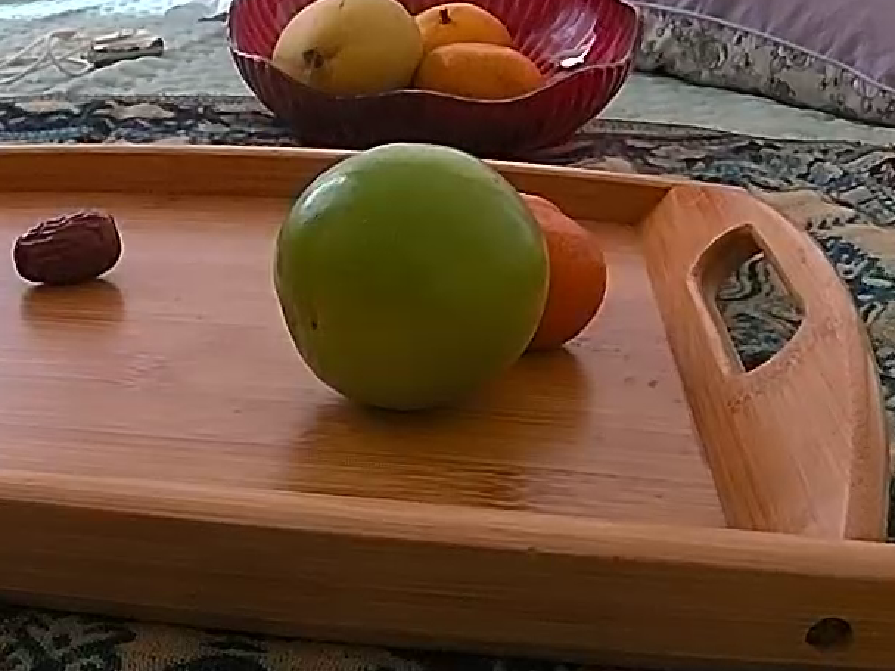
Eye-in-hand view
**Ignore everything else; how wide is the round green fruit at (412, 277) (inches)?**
2.3

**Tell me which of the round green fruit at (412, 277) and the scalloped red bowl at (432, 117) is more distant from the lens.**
scalloped red bowl

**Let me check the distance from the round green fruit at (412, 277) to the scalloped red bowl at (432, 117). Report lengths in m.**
0.297

